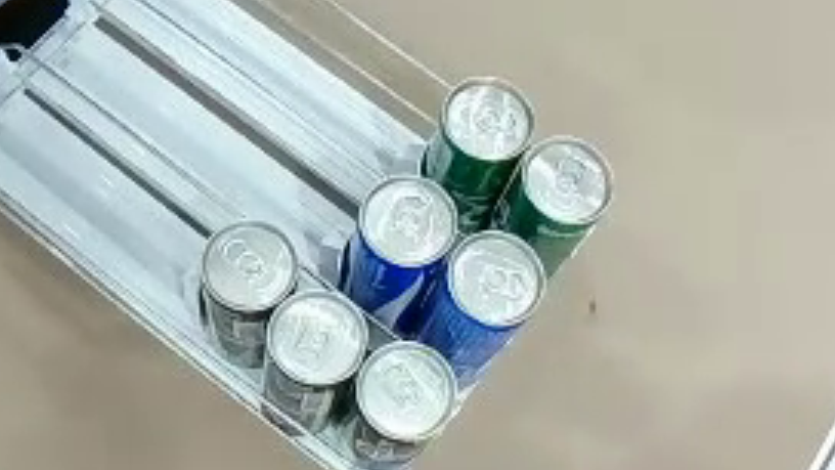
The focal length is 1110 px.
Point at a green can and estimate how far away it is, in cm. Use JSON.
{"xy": [563, 188], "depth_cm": 57.8}
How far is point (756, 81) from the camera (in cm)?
77.3
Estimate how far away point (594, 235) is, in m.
0.726
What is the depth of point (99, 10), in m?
0.749
